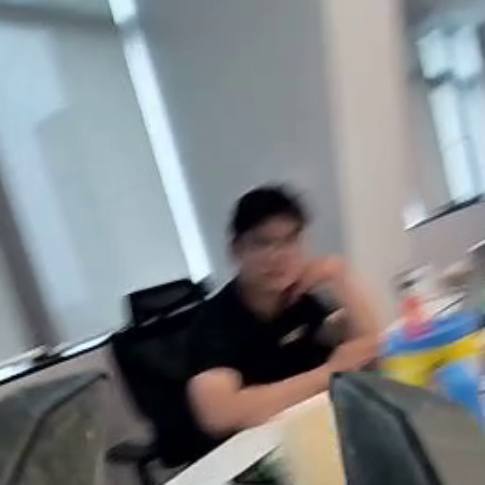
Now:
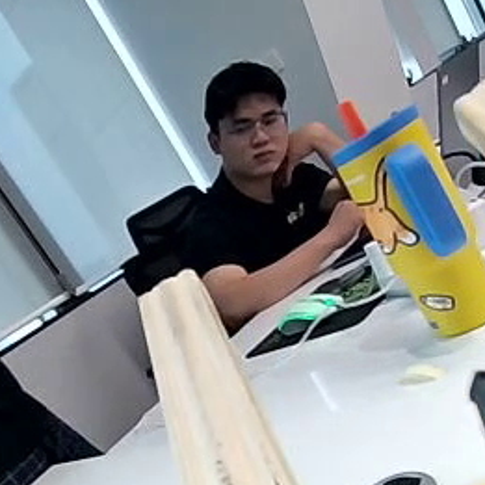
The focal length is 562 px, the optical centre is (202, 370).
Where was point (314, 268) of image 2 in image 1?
[303, 399]
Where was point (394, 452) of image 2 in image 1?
out of view
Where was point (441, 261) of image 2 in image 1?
hidden
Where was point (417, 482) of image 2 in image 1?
out of view
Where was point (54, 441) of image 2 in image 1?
out of view
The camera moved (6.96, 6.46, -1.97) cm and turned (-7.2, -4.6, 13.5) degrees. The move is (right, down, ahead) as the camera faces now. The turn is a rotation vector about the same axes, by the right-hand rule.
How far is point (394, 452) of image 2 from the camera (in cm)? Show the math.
Same point in image 1: out of view, so can't triangulate
Depth by eye ≈ 41.7 cm
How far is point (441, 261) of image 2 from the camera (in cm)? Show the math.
Same point in image 1: hidden, so can't triangulate
Depth by eye ≈ 50.7 cm
